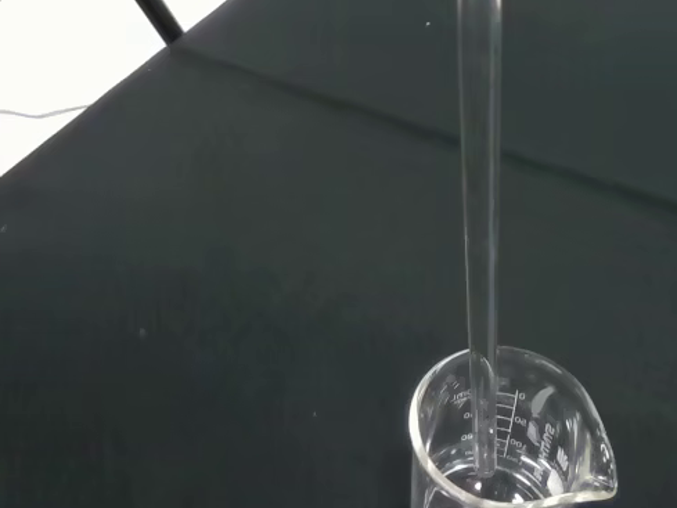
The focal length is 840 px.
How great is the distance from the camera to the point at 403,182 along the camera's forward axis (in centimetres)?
54.4

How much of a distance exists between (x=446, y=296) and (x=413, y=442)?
182 mm

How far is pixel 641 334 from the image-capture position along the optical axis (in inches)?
17.78

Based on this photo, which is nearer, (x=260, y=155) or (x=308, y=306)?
(x=308, y=306)

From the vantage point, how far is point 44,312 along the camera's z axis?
474 millimetres

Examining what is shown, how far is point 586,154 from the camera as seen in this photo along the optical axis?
55.8 centimetres

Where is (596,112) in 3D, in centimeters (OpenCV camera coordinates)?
(18.0, -9.9, 58.9)

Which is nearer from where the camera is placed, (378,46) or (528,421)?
(528,421)

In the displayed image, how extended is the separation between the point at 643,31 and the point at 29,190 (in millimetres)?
469

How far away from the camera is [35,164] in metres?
0.566

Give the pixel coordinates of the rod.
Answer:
(478, 188)

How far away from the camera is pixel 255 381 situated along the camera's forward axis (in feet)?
1.434

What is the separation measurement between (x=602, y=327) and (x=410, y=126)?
0.204 m

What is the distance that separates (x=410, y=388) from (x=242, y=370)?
3.45 inches

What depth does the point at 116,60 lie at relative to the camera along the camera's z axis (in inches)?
78.87

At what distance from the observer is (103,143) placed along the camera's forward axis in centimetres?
58.0

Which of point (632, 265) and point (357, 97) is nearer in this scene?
point (632, 265)

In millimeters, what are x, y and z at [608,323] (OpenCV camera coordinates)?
(146, 38, 458)

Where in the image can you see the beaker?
[507, 465]
